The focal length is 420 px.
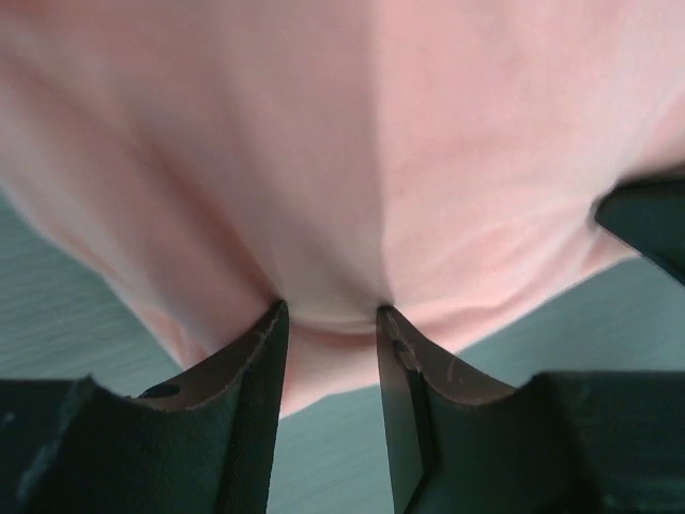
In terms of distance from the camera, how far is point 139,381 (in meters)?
0.151

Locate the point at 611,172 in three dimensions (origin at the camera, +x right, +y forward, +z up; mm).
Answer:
(103, 159, 33)

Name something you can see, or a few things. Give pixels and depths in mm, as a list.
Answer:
- pink shirt (353, 162): 123 mm

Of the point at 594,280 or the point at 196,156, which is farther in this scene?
the point at 594,280

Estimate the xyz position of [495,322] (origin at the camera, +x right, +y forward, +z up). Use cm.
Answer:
(6.7, 18.5, -2.8)

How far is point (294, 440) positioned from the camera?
0.661 ft

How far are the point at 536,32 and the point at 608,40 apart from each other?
0.028m

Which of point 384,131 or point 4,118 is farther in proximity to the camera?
point 384,131

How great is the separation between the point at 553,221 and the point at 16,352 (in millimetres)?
193

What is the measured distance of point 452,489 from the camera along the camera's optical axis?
63mm

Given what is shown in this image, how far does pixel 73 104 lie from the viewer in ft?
0.313

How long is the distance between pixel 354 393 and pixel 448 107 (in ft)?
0.438

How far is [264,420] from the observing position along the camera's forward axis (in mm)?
100

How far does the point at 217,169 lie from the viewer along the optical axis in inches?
4.46

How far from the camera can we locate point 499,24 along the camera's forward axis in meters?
0.116

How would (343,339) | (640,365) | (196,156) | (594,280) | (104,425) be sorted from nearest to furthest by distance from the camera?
(104,425) → (196,156) → (343,339) → (594,280) → (640,365)

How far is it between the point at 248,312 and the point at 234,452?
7.2 cm

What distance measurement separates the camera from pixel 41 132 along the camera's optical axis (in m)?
0.095
